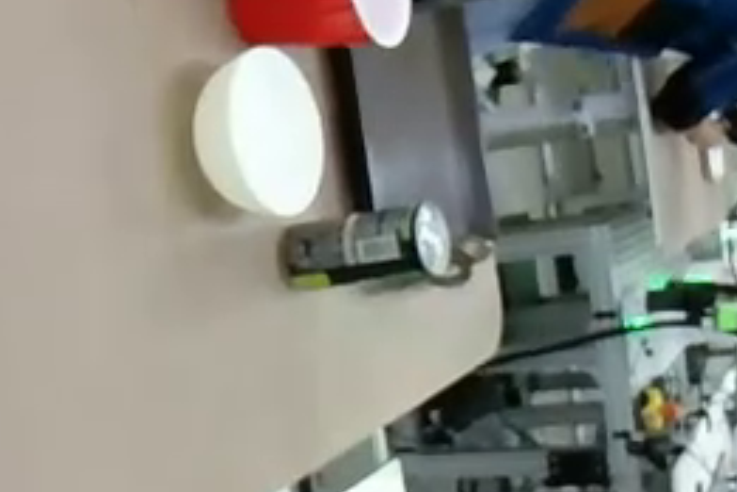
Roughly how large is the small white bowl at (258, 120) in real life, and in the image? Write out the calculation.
Physical span: about 10.9 cm
Opposite edges: (258, 49), (258, 213)
Apparent span = 213 - 49 = 164 px
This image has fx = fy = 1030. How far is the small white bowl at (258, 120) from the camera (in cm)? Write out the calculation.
Depth = focal length * physical span / apparent span = 1030 * 10.9 / 164 = 68.5 cm
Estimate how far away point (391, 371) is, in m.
0.898
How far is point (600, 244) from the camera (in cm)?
216.0
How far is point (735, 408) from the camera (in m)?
2.904
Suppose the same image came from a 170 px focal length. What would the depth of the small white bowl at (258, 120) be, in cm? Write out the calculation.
Depth = focal length * physical span / apparent span = 170 * 10.9 / 164 = 11.3 cm
